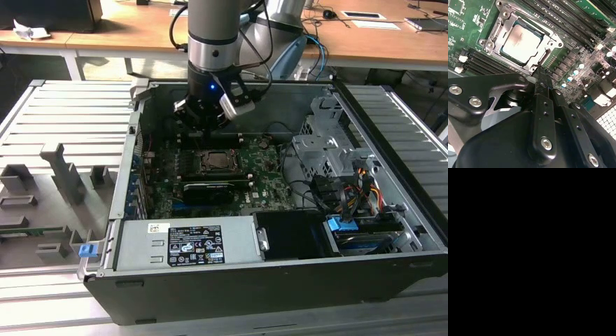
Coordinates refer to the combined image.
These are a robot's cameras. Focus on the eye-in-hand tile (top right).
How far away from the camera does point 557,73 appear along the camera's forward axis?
0.712 feet

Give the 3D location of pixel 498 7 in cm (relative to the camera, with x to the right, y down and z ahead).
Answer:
(-4.1, -9.4, 16.9)

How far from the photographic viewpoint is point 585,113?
0.360ft

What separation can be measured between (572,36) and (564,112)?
12.7cm

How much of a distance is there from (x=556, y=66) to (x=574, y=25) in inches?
2.44

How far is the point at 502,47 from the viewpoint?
0.194 meters

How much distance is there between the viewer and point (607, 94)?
0.209 meters

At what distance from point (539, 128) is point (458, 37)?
0.597ft

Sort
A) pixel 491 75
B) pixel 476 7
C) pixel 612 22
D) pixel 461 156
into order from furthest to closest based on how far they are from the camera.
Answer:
pixel 476 7, pixel 612 22, pixel 491 75, pixel 461 156

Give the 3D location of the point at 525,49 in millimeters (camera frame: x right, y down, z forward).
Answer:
(-9, -48, 191)

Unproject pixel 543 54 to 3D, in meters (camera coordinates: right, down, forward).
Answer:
(0.016, -0.042, 0.198)

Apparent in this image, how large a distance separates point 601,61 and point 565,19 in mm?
86

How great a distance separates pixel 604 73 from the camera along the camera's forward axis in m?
0.210

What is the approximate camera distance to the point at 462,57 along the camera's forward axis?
18.9cm

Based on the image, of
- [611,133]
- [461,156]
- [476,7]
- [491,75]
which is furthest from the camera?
[611,133]

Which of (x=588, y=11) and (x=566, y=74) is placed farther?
(x=566, y=74)

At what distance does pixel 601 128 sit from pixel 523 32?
140 mm

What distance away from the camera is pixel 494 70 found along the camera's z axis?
0.710 ft

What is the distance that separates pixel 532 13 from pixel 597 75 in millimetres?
139

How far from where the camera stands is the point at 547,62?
0.690 ft

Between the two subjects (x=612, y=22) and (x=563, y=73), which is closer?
(x=612, y=22)

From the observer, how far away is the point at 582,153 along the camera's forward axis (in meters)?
0.065

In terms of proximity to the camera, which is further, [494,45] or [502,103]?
[494,45]
